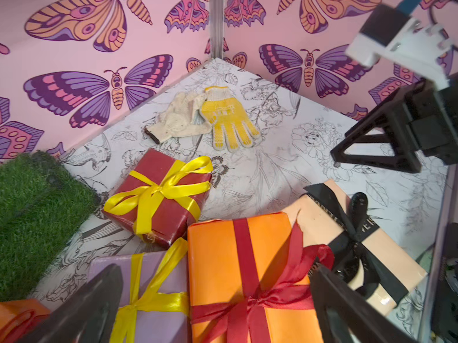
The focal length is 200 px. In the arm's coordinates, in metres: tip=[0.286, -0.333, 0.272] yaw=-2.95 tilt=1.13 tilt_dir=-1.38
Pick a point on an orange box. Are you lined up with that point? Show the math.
Orange box: at (216, 278)
Going straight down, the gripper lands at: (218, 304)
Gap right in the image ≈ -0.002 m
Gap up in the image ≈ 0.024 m
Image right, in the arm's axes = (cos(yaw), sin(yaw)) = (cos(-2.95), sin(-2.95)) = (-0.982, -0.190)
Image up, in the arm's axes = (-sin(yaw), cos(yaw)) = (0.190, -0.982)
Move = gap right * image right + gap up * image up = -0.002 * (-0.982, -0.190) + 0.024 * (0.190, -0.982) = (0.007, -0.023) m
Goal = tip + move = (0.286, -0.333) + (0.007, -0.023) = (0.293, -0.356) m
Distance to move = sqrt(0.007^2 + (-0.023)^2) = 0.024 m
Lined up (within 0.02 m)? 0.024 >= 0.02, so no
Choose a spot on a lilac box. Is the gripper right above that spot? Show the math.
Lilac box: at (160, 326)
Going straight down, the gripper lands at: (218, 304)
Gap right in the image ≈ -0.068 m
Gap up in the image ≈ -0.017 m
Image right, in the arm's axes = (cos(yaw), sin(yaw)) = (cos(-2.95), sin(-2.95)) = (-0.982, -0.190)
Image up, in the arm's axes = (-sin(yaw), cos(yaw)) = (0.190, -0.982)
Move = gap right * image right + gap up * image up = -0.068 * (-0.982, -0.190) + (-0.017) * (0.190, -0.982) = (0.064, 0.030) m
Goal = tip + move = (0.286, -0.333) + (0.064, 0.030) = (0.350, -0.303) m
Distance to move = sqrt(0.064^2 + 0.030^2) = 0.071 m
Lined up (within 0.02 m)? 0.071 >= 0.02, so no
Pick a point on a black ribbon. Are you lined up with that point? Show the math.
Black ribbon: at (359, 226)
Going straight down, the gripper lands at: (218, 304)
Gap right in the image ≈ 0.218 m
Gap up in the image ≈ 0.095 m
Image right, in the arm's axes = (cos(yaw), sin(yaw)) = (cos(-2.95), sin(-2.95)) = (-0.982, -0.190)
Image up, in the arm's axes = (-sin(yaw), cos(yaw)) = (0.190, -0.982)
Move = gap right * image right + gap up * image up = 0.218 * (-0.982, -0.190) + 0.095 * (0.190, -0.982) = (-0.196, -0.135) m
Goal = tip + move = (0.286, -0.333) + (-0.196, -0.135) = (0.090, -0.468) m
Distance to move = sqrt((-0.196)^2 + (-0.135)^2) = 0.238 m
Lined up (within 0.02 m)? 0.238 >= 0.02, so no
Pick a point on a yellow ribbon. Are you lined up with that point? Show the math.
Yellow ribbon: at (144, 197)
Going straight down, the gripper lands at: (218, 304)
Gap right in the image ≈ -0.119 m
Gap up in the image ≈ 0.138 m
Image right, in the arm's axes = (cos(yaw), sin(yaw)) = (cos(-2.95), sin(-2.95)) = (-0.982, -0.190)
Image up, in the arm's axes = (-sin(yaw), cos(yaw)) = (0.190, -0.982)
Move = gap right * image right + gap up * image up = -0.119 * (-0.982, -0.190) + 0.138 * (0.190, -0.982) = (0.143, -0.113) m
Goal = tip + move = (0.286, -0.333) + (0.143, -0.113) = (0.429, -0.446) m
Distance to move = sqrt(0.143^2 + (-0.113)^2) = 0.182 m
Lined up (within 0.02 m)? 0.182 >= 0.02, so no
